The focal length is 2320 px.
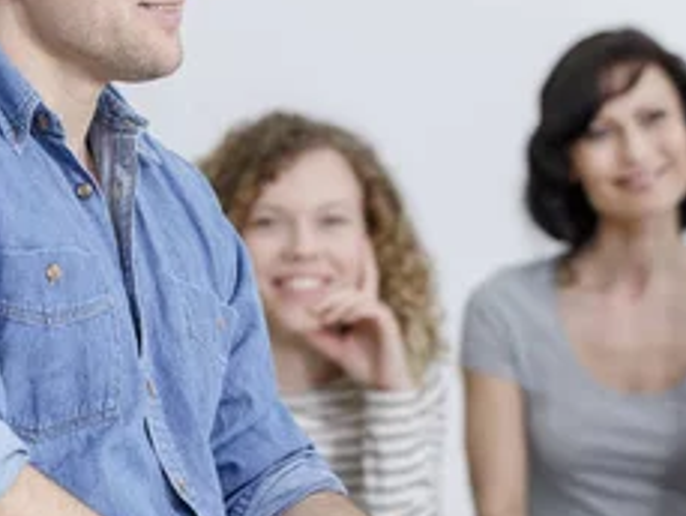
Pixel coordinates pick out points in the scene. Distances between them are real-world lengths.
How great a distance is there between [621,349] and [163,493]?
4.80 feet

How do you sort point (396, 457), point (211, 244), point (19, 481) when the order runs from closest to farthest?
point (19, 481) < point (211, 244) < point (396, 457)

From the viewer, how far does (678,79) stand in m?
3.23

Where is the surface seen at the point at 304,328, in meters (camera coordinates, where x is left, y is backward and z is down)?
(0.05, -2.97, 0.09)

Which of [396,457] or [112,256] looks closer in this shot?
[112,256]

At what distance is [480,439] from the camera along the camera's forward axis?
3.16 metres

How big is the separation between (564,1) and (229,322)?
2.56m

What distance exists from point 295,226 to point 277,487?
1.13 meters

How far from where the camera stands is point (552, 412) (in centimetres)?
314

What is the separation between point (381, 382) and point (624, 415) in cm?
37

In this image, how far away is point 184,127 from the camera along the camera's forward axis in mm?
4443

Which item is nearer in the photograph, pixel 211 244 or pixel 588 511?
pixel 211 244

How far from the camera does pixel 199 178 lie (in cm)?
202

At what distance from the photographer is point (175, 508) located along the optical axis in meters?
1.81

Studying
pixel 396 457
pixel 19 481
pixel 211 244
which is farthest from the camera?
pixel 396 457

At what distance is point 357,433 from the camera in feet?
9.76

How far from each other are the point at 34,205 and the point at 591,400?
1506mm

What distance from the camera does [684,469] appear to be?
10.3 feet

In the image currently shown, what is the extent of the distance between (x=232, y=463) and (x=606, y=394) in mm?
1255

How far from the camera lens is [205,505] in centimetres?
184

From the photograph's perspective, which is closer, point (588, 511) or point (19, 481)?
point (19, 481)

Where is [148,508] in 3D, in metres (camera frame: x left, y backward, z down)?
(0.15, -1.77, 0.19)

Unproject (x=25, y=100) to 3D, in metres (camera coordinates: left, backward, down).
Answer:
(0.24, -1.79, -0.12)
